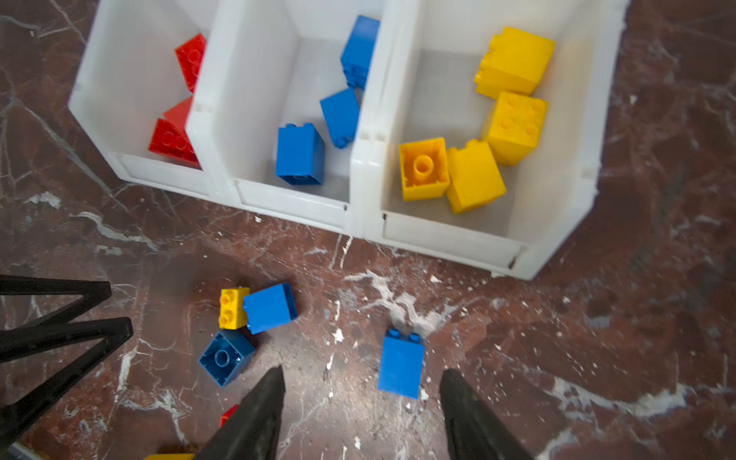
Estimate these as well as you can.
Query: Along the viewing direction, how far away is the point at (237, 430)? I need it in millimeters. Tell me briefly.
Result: Relative to the camera, the point at (237, 430) sits at a depth of 66 millimeters.
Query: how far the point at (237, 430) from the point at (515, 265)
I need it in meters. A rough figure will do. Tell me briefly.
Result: The point at (237, 430) and the point at (515, 265) sit about 0.18 meters from each other.
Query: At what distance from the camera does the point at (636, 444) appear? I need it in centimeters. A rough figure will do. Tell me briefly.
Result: In this image, the depth of the point at (636, 444) is roughly 18 centimeters.
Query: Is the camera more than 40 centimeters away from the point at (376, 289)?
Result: No.
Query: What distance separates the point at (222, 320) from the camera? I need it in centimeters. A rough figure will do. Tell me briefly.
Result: The estimated depth of the point at (222, 320) from the camera is 22 centimeters.
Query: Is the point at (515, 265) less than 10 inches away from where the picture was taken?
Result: Yes.
